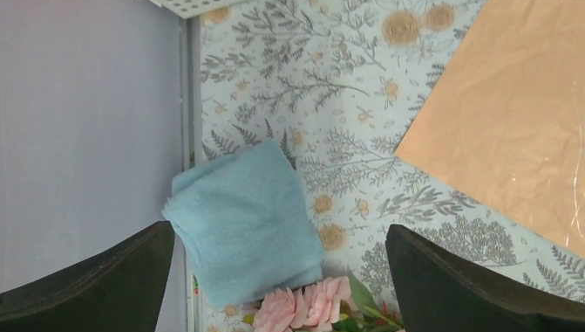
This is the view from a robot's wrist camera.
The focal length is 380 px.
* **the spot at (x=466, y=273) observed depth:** 0.09 m
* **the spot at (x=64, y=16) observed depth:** 0.34 m
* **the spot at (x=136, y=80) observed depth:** 0.43 m
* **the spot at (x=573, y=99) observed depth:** 0.36 m
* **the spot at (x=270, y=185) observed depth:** 0.41 m
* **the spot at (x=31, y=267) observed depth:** 0.30 m
